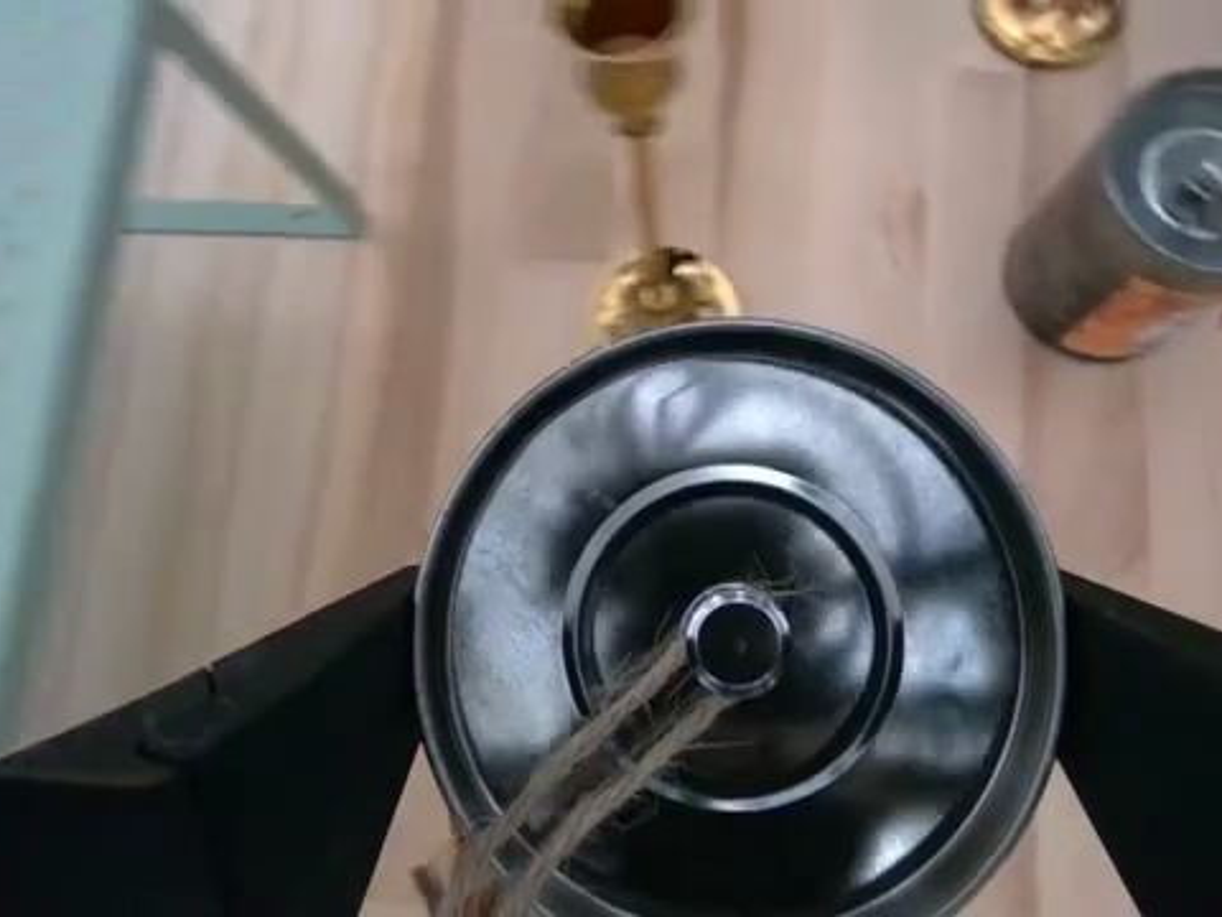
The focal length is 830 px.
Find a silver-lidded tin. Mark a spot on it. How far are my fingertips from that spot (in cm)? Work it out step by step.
Where the fingertips would meet: at (735, 611), depth ≈ 11.0 cm
Silver-lidded tin: at (1136, 250), depth ≈ 27.2 cm
Ahead = object depth − fingertip depth = 27.2 − 11.0 = 16.2 cm
Right of the fingertips ≈ 14.9 cm
Down from the fingertips ≈ -9.1 cm
Distance = √(ahead² + right² + down²) = √(16.2² + 14.9² + (-9.1)²) = 23.8 cm
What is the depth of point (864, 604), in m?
0.093
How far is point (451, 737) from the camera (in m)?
0.093
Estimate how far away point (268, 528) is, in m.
0.349
